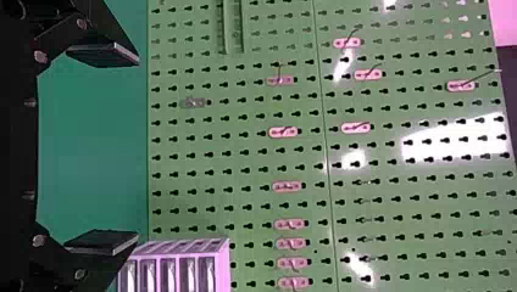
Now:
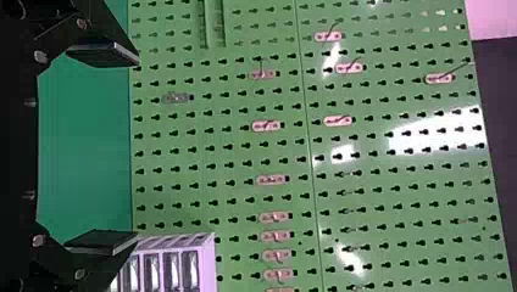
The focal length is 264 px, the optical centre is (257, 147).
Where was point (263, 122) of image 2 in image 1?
[281, 128]
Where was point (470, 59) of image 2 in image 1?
[494, 66]
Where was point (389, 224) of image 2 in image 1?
[408, 234]
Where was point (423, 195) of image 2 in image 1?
[444, 205]
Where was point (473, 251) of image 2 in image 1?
[498, 265]
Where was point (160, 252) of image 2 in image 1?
[176, 257]
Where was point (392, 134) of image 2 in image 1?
[411, 142]
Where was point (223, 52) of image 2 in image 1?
[241, 58]
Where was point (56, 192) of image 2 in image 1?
[79, 196]
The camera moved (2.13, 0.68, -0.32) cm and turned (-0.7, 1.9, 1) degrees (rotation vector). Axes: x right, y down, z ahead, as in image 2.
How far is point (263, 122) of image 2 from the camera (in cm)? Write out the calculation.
Same point in image 1: (281, 128)
Lens distortion: small
Corrected for the turn = (281, 128) rotated by (0.7, -1.9, -1) degrees = (272, 124)
Shift in x = 272 − 263 = 9 px, too small to triangulate
Depth ≈ 73.0 cm
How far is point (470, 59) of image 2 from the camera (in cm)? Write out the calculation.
Same point in image 1: (494, 66)
Lens distortion: small
Corrected for the turn = (494, 66) rotated by (0.7, -1.9, -1) degrees = (478, 61)
Shift in x = 478 − 470 = 8 px, too small to triangulate
Depth ≈ 75.6 cm
